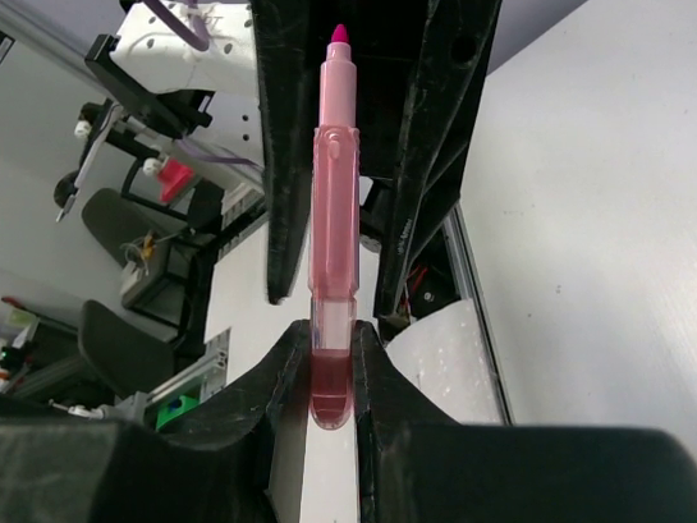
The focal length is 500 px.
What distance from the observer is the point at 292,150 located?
5.89 inches

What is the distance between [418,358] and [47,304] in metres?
2.582

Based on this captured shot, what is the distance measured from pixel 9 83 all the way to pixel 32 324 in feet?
3.886

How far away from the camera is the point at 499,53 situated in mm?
773

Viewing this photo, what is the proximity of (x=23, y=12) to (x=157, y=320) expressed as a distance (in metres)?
2.301

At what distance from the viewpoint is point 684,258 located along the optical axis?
444mm

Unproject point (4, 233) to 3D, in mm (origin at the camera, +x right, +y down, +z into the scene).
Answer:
(-1685, -137, 2447)

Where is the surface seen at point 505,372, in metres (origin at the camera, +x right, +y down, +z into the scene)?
(0.165, 0.117, 0.523)

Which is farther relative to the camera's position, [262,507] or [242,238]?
[242,238]

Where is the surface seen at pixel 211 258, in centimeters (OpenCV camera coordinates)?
(-82.8, -1.5, 304.8)

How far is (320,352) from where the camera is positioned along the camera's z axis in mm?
137

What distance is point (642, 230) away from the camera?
484 millimetres

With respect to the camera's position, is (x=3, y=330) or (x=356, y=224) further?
(x=3, y=330)

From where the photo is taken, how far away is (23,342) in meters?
2.450

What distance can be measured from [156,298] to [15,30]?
7.377 ft

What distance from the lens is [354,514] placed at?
58.0 cm

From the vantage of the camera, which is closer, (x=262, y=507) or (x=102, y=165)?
(x=262, y=507)

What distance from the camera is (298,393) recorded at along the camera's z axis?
107mm

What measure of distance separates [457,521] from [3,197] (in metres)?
2.976

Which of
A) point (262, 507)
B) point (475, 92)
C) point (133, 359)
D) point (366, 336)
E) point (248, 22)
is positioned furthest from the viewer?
point (133, 359)

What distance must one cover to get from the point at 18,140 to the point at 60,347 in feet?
3.497

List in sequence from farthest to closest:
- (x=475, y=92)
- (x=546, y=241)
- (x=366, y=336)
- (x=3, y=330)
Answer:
(x=3, y=330) → (x=546, y=241) → (x=475, y=92) → (x=366, y=336)

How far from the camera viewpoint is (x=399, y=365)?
62.3 centimetres
